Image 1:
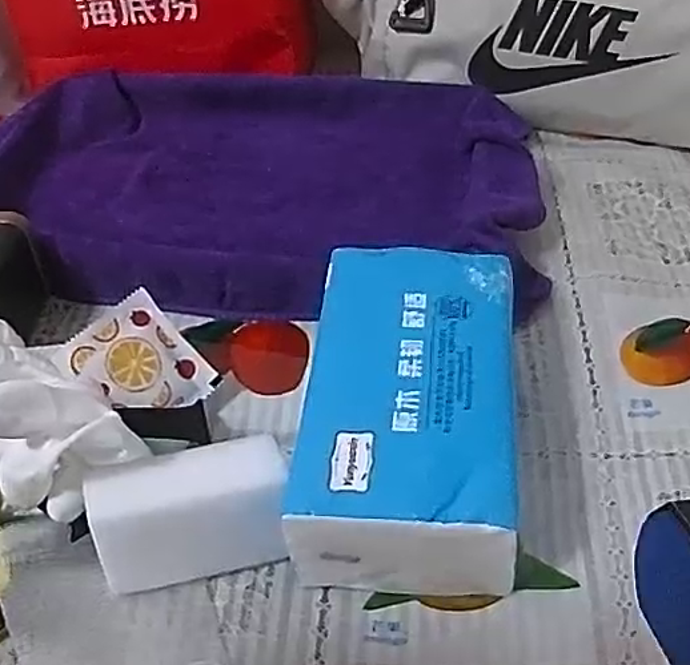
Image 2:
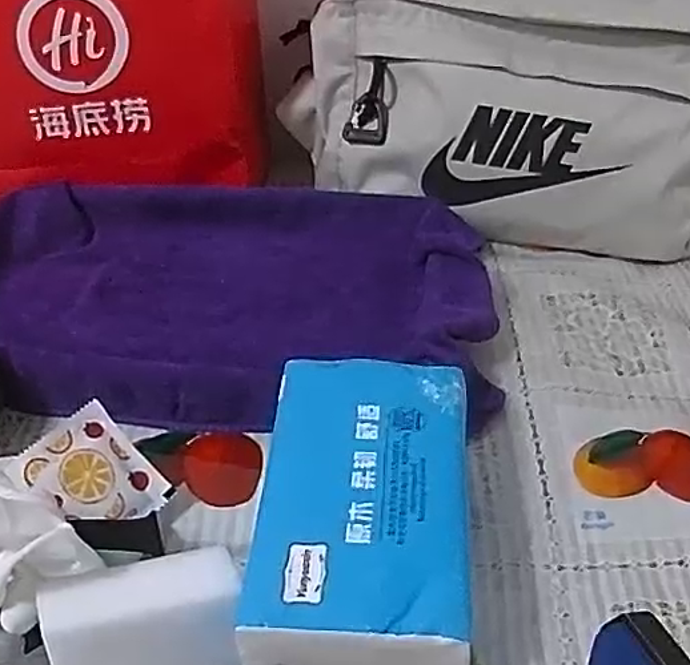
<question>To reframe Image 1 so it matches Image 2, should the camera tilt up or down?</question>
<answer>up</answer>
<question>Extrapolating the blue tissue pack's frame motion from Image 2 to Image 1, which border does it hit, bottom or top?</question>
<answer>top</answer>
